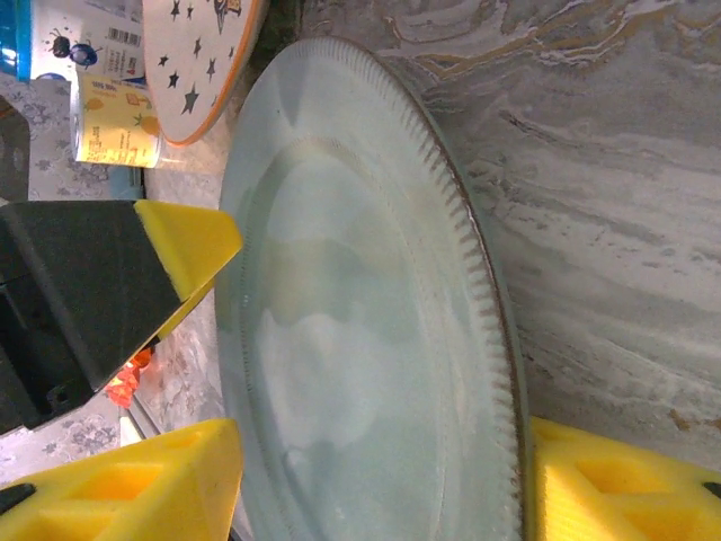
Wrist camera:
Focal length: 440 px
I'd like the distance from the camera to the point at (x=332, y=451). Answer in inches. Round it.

around 7 in

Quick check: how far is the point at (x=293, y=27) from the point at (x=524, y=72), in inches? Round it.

around 5 in

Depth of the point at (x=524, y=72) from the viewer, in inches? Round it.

around 5 in

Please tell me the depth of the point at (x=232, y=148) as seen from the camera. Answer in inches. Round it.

around 9 in

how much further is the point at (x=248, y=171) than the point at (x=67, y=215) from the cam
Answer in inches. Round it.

around 4 in

